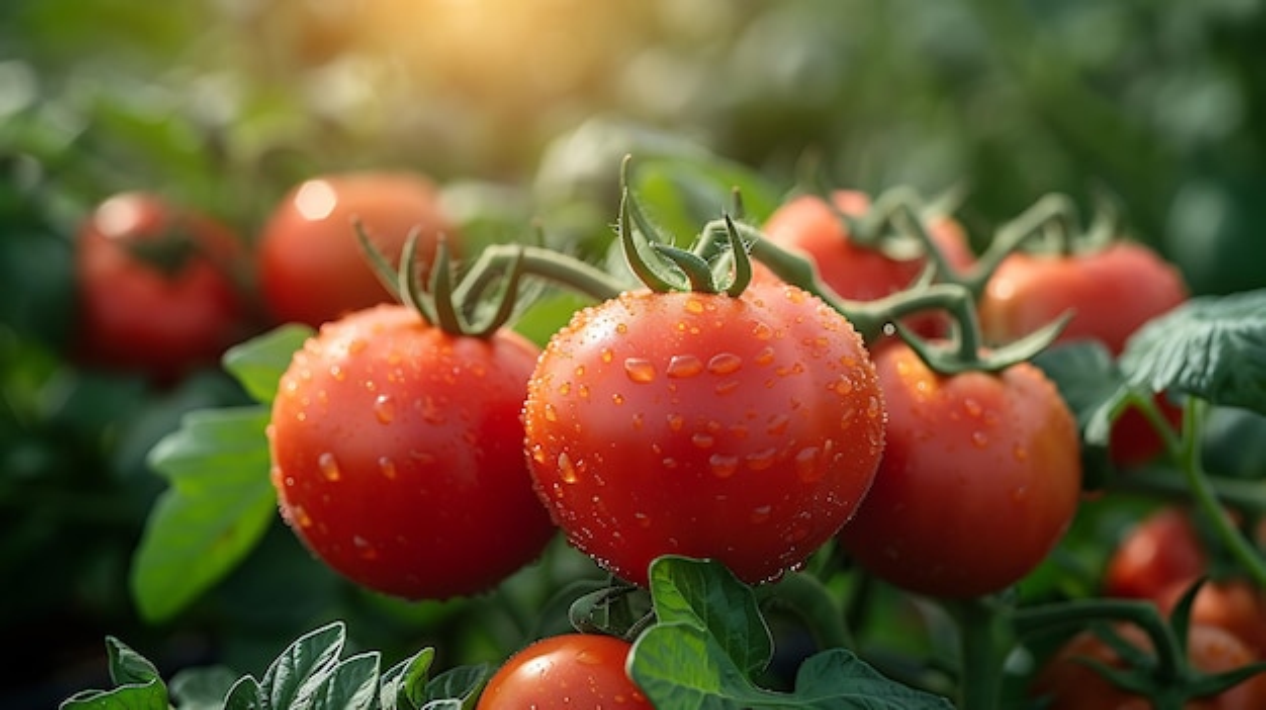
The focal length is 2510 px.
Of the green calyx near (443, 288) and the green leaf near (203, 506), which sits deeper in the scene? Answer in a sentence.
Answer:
Comparing the green calyx near (443, 288) with the green leaf near (203, 506), the object at greater depth is the green leaf.
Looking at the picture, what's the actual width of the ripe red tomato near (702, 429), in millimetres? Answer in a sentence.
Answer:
The span of the ripe red tomato near (702, 429) from edge to edge is 67 mm.
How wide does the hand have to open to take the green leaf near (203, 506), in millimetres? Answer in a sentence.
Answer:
Side to side, the width of the green leaf near (203, 506) is about 32 mm.
